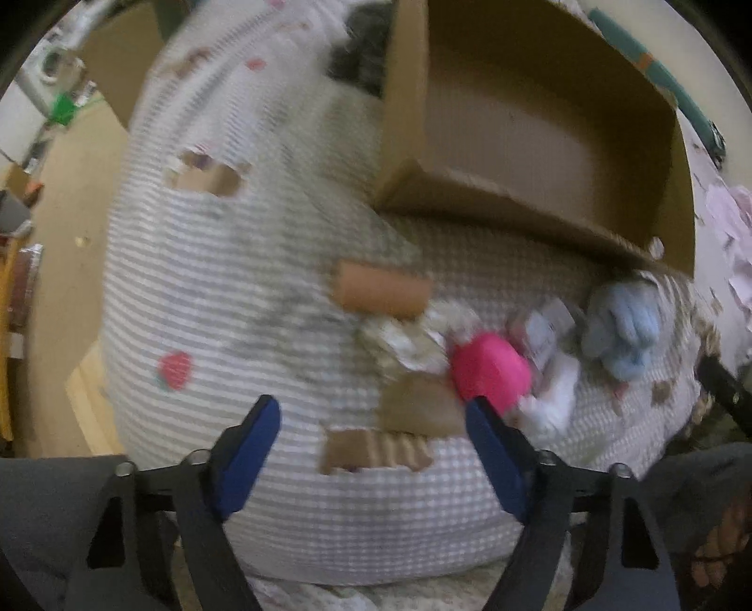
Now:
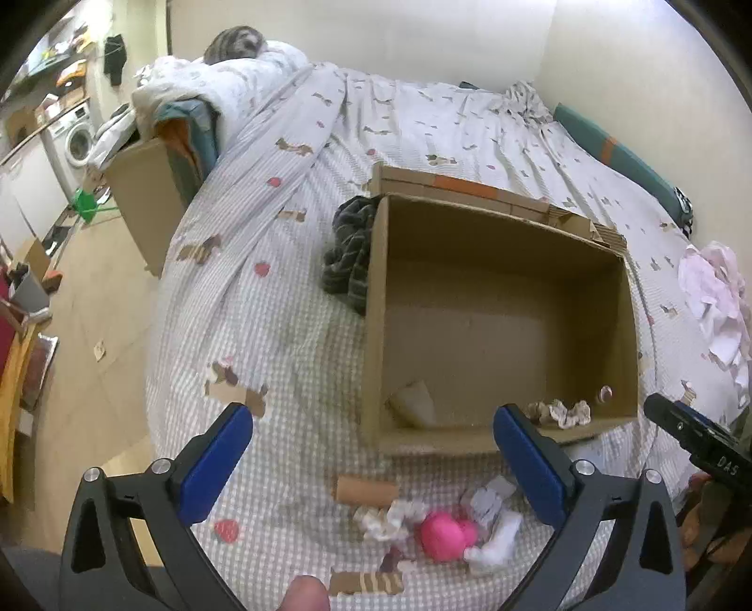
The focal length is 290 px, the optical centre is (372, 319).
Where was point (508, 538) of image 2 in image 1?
[567, 391]
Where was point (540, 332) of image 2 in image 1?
[586, 157]
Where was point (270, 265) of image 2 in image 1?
[266, 61]
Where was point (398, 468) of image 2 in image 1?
[429, 260]
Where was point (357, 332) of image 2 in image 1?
[373, 110]
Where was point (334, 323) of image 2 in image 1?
[344, 101]
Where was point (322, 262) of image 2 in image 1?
[329, 56]
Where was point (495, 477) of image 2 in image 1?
[551, 300]
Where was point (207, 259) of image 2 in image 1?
[191, 73]
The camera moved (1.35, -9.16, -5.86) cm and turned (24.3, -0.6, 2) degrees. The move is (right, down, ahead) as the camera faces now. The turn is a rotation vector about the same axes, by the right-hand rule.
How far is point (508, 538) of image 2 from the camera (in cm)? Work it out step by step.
Match in image 1: (567, 391)
Lens distortion: too large to triangulate
Estimated depth ≈ 18.0 cm
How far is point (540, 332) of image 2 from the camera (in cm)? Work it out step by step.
Match in image 1: (586, 157)
Lens distortion: too large to triangulate
Estimated depth ≈ 30.6 cm
